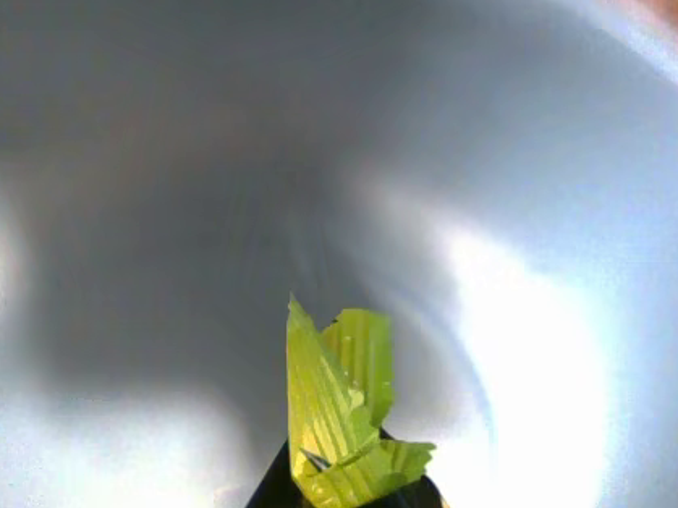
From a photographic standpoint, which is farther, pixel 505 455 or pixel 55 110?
pixel 505 455

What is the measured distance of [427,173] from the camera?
10.2cm

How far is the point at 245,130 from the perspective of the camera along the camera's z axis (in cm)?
9.5

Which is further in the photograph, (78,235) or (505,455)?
(505,455)

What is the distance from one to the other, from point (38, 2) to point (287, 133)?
4.7 cm

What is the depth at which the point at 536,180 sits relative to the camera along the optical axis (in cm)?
10.5

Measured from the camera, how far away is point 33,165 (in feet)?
0.30

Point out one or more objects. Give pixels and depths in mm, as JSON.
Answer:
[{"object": "wrapper", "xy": [342, 423], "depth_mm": 65}, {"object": "plate", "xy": [93, 172], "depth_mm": 91}]

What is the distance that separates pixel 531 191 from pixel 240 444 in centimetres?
7.5

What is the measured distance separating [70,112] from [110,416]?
56 millimetres

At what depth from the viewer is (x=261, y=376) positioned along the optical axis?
0.333ft

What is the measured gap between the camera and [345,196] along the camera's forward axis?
0.10 m

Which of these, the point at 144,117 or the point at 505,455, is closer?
the point at 144,117

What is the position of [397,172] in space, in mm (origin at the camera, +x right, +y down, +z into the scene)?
(11, -15, 101)

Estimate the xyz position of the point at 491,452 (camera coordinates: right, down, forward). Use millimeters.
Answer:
(33, 43, 114)

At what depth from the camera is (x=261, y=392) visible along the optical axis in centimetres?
10.2

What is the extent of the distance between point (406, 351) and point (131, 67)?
0.241ft

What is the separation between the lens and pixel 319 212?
100 millimetres
